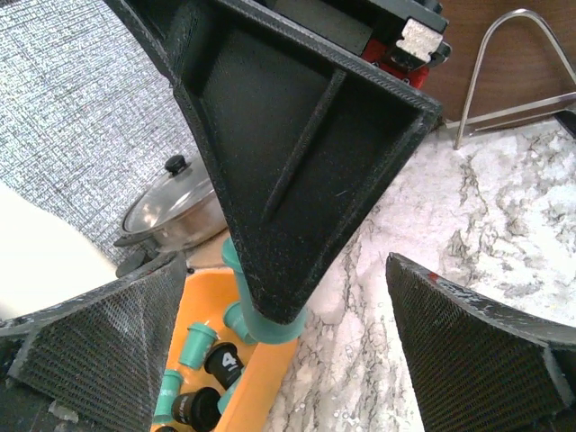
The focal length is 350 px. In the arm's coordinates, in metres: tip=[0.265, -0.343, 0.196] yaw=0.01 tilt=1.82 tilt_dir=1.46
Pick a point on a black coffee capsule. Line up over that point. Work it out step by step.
Black coffee capsule: pixel (222, 364)
Going straight down, the gripper lands: below the image
Error right in the image ≈ -0.137 m
Error up in the image ≈ 0.083 m
Image right, in the arm's axes = (cos(yaw), sin(yaw)) = (cos(0.01), sin(0.01)) = (1.000, 0.010)
Image up, in the arm's axes = (-sin(yaw), cos(yaw)) = (-0.010, 1.000)
Move = error right × image right + error up × image up = -0.137 × (1.000, 0.010) + 0.083 × (-0.010, 1.000) = (-0.138, 0.082) m
New position = tip + move = (0.265, -0.343) + (-0.138, 0.082) = (0.127, -0.261) m
Length of the move = √((-0.138)² + 0.082²) = 0.161 m
Lined up already (within 0.02 m)? 0.161 ≥ 0.02, so no
